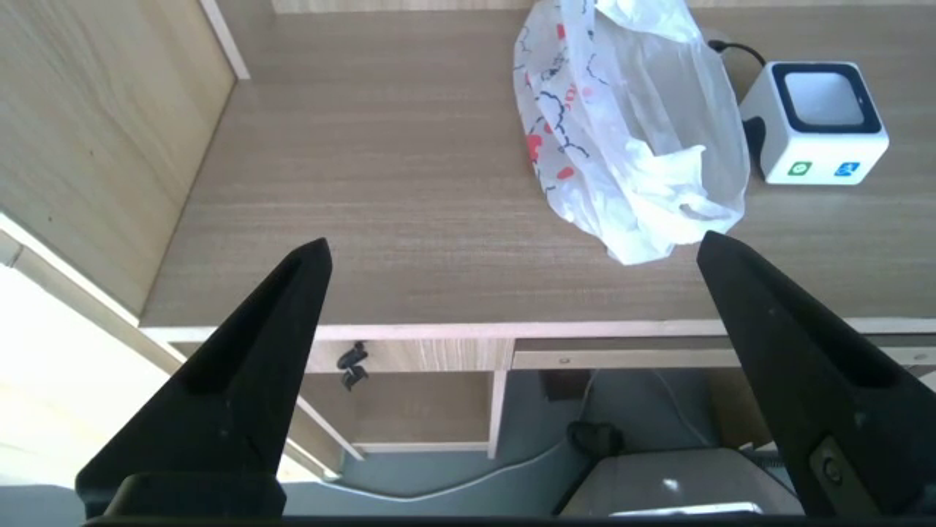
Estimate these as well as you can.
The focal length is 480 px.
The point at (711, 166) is 3.1 centimeters above the table.
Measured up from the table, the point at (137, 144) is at 7.8 centimeters.
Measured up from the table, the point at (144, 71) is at 10.6 centimeters.
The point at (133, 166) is 7.1 centimeters above the table.
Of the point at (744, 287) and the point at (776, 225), the point at (776, 225) is lower.
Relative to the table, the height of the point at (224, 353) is 28.0 centimeters.
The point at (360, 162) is 0.0 centimeters above the table.
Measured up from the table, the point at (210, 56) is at 4.9 centimeters.
